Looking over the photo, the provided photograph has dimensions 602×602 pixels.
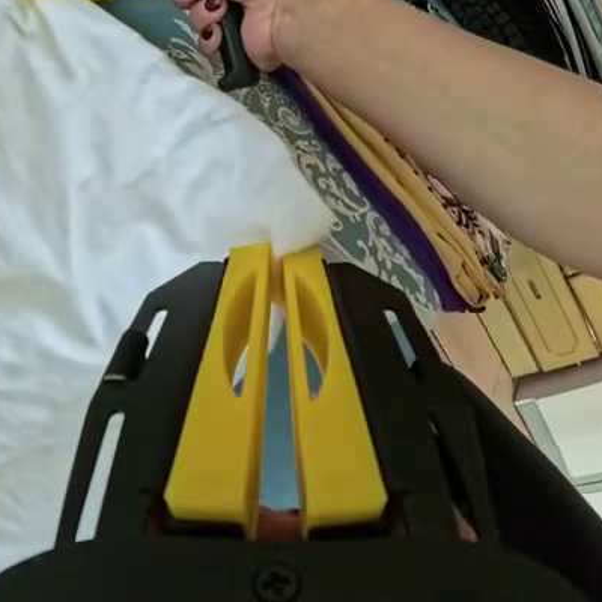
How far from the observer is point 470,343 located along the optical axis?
185.3cm

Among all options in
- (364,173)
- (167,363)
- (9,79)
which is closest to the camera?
(167,363)

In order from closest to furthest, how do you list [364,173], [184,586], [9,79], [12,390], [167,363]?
[184,586], [167,363], [12,390], [9,79], [364,173]

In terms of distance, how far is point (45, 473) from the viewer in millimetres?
186

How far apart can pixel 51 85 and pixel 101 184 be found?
0.324 ft

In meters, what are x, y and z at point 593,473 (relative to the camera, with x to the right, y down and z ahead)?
(1.521, 0.913, 1.819)

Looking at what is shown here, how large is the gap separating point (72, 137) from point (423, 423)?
0.280 meters

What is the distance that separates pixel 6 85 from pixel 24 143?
0.059 m

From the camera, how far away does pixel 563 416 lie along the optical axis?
177.8cm

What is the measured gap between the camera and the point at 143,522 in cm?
6.0

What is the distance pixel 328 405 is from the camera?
8.0 centimetres

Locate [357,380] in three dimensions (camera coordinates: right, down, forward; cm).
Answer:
(1.2, 1.6, 8.5)

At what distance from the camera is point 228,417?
0.077 m

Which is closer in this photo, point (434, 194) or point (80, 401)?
point (80, 401)

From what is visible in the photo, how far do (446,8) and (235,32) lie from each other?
0.838m

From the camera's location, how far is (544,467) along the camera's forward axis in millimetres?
362

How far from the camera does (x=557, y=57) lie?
2.365ft

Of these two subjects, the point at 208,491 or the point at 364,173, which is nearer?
the point at 208,491

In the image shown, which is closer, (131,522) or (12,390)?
(131,522)

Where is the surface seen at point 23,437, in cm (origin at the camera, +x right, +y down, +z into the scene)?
(-14.2, 7.4, 18.6)

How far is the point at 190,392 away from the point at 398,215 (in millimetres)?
418

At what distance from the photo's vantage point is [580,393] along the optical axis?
165.9 cm

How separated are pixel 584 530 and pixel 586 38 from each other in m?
0.872
